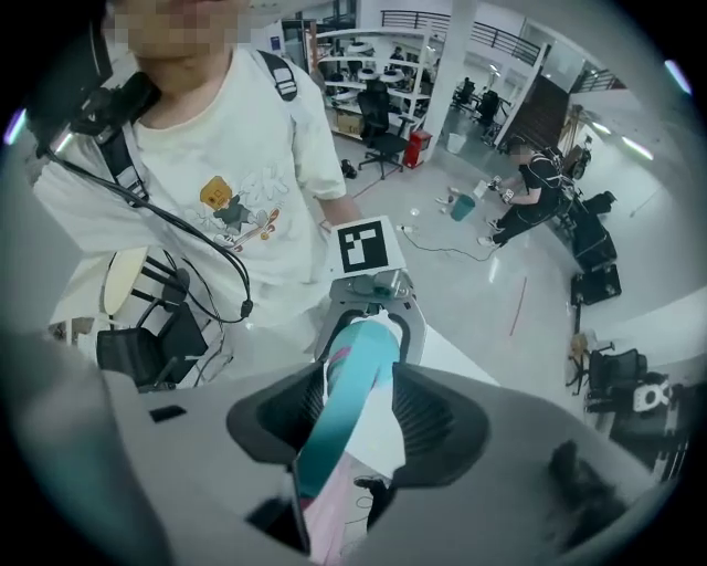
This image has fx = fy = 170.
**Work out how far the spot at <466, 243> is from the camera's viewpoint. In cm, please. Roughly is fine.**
around 178 cm

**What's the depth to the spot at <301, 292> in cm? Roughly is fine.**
around 46 cm

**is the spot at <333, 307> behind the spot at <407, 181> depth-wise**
nope

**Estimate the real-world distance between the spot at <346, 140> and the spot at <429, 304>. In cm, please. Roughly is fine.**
around 313 cm

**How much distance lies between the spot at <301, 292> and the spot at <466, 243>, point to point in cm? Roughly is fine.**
around 205 cm

